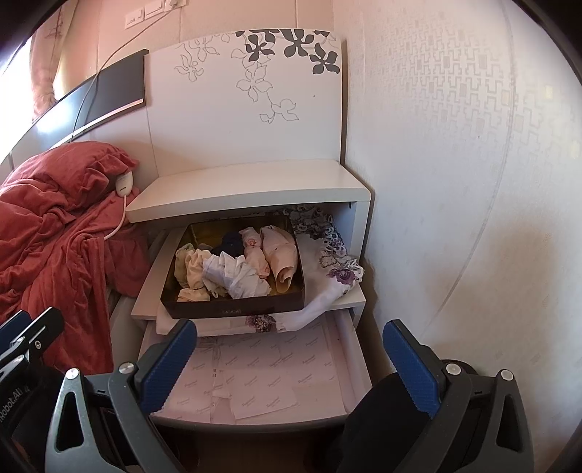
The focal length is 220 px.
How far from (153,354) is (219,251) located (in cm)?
42.7

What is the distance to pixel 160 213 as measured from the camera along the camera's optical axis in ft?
1.343

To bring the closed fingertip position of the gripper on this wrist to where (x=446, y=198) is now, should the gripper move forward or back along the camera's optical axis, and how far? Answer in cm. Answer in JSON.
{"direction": "forward", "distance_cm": 8.8}

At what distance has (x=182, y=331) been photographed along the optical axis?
3.52 inches

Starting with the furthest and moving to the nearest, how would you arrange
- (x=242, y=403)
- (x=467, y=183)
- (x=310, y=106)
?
(x=310, y=106), (x=242, y=403), (x=467, y=183)

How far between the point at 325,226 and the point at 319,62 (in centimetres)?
48.0

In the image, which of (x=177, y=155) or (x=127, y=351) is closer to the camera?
(x=127, y=351)

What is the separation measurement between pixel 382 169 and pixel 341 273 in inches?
9.02

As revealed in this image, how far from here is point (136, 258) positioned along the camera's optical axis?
1.577ft

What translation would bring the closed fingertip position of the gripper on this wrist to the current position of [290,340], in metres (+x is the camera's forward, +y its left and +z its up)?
(0.355, -0.006, -0.166)

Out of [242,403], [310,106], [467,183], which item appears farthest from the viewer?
[310,106]

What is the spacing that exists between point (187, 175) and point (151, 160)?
0.153 m

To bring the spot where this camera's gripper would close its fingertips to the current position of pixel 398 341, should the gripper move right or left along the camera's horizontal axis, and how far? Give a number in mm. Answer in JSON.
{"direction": "right", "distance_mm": 51}

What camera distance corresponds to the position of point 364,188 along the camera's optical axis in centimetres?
42.8

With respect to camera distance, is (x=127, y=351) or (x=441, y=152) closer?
(x=441, y=152)

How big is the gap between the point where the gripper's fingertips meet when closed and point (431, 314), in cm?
24.9

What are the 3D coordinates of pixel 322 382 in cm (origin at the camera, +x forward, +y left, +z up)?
(40.1, -7.3, -27.0)

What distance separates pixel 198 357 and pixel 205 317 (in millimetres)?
128

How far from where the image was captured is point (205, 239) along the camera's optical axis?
0.609 m

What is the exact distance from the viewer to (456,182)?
0.194 m

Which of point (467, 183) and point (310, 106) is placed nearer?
point (467, 183)

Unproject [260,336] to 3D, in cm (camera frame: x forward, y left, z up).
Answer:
(49.2, 6.1, -19.6)

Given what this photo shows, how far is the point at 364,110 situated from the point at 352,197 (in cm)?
21.4

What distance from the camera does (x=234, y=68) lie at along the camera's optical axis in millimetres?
429

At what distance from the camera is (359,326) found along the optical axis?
1.821 ft

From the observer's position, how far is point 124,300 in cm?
43.0

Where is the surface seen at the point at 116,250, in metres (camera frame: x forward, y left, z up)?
(0.411, 0.396, 0.002)
